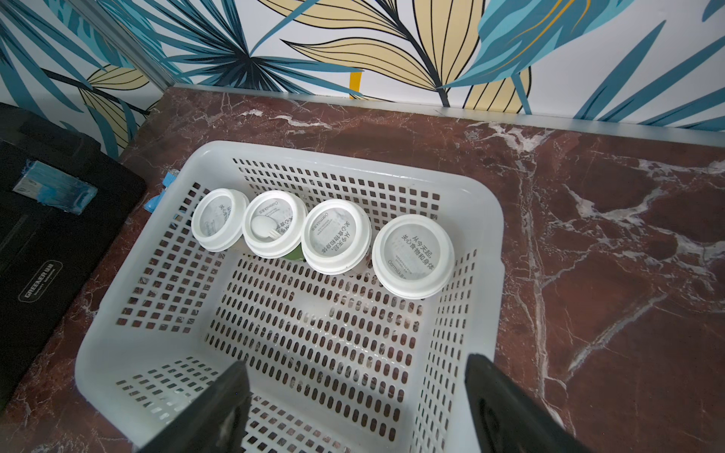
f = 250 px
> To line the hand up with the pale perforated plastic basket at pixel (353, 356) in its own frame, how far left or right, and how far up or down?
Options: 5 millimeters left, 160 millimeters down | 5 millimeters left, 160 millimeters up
5 millimeters left, 160 millimeters down
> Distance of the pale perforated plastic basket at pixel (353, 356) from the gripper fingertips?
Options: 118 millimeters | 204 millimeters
204 millimeters
